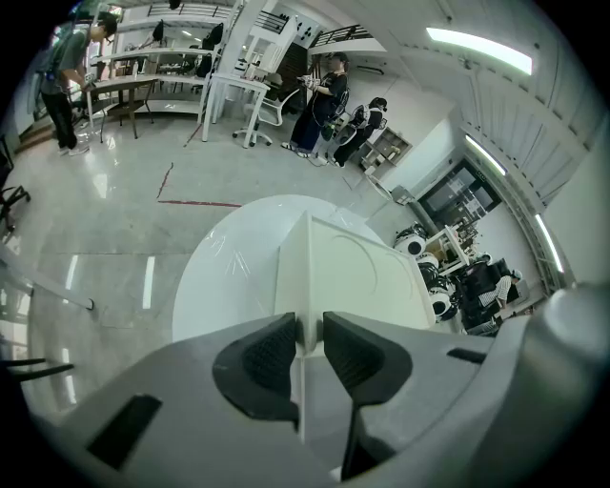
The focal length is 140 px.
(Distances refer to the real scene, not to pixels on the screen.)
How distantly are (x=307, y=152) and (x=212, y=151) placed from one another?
1.499m

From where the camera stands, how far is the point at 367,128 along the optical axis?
2.085 metres

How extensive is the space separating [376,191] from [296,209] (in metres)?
0.152

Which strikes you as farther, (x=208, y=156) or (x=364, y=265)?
(x=208, y=156)

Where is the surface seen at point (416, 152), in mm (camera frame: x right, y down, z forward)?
(2585, -2132, 2595)

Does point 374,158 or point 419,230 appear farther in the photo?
point 374,158

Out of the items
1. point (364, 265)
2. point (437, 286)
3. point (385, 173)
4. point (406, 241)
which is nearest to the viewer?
point (364, 265)

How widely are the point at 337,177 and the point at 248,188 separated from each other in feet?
5.572

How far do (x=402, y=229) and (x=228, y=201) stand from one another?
3.144 meters

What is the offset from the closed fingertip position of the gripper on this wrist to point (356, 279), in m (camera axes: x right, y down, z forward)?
(0.041, -0.017, 0.025)

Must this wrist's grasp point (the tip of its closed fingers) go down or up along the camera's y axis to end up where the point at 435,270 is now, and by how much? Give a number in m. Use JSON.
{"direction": "down", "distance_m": 0.280}

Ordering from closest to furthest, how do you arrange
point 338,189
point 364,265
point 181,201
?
1. point 364,265
2. point 181,201
3. point 338,189

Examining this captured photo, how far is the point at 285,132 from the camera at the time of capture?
248.6 centimetres

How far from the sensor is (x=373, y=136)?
3.248 metres

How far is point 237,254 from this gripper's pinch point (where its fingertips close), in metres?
0.131

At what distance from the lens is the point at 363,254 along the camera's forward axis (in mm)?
150

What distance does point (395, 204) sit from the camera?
136.95 inches

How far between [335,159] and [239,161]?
2.098 metres

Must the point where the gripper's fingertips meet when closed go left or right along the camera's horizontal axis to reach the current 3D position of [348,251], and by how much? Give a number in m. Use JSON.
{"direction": "right", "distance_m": 0.035}

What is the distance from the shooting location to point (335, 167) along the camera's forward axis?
103.29 inches

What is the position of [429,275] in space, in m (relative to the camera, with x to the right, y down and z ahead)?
(1.495, 0.402, 1.425)

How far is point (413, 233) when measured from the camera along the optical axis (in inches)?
77.08

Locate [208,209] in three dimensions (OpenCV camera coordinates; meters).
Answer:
(-0.708, -0.244, 0.910)

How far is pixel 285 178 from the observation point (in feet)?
5.146

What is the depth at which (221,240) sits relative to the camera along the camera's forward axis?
0.181 m

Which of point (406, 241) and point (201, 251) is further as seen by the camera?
point (406, 241)

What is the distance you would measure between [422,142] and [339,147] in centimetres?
200.8
